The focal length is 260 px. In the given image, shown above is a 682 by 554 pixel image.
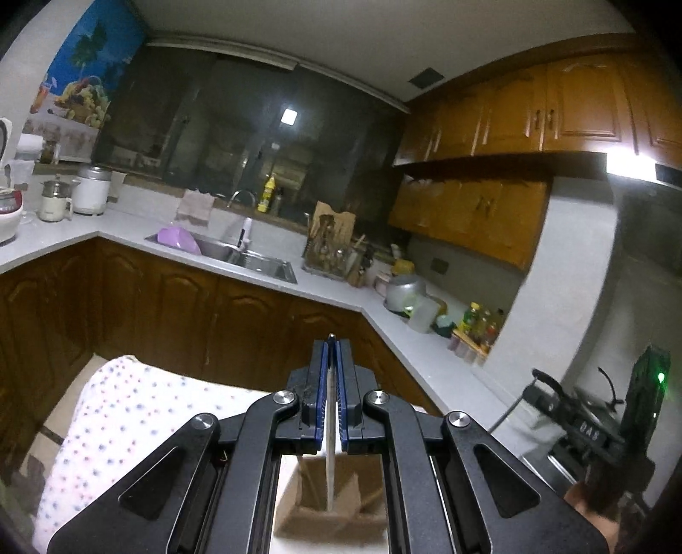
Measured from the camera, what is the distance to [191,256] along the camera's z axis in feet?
3.585

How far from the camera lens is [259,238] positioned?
1622 millimetres

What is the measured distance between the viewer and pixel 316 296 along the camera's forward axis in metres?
1.250

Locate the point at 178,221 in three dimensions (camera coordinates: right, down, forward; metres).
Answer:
(-0.962, -0.377, 1.468)

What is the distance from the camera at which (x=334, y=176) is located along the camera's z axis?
179.4cm

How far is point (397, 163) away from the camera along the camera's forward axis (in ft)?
5.600

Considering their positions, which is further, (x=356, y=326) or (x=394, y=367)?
(x=356, y=326)

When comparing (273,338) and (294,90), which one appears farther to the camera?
(294,90)

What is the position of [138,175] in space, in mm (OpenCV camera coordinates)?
(-1305, -722, 1361)

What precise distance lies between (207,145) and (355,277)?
1.379 meters

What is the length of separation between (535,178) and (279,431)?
117.7 cm

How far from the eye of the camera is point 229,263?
3.949 feet

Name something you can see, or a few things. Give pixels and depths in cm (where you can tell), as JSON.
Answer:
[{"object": "brown cardboard box", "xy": [328, 517]}, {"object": "dotted floral cloth", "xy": [127, 409], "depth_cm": 31.8}, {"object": "thin flat metal utensil", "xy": [330, 452]}]

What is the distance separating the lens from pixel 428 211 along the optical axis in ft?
4.752

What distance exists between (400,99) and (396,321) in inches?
66.13

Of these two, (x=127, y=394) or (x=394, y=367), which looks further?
(x=394, y=367)

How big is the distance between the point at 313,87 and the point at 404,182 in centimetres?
100.3

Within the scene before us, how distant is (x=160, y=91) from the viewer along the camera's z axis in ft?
4.215
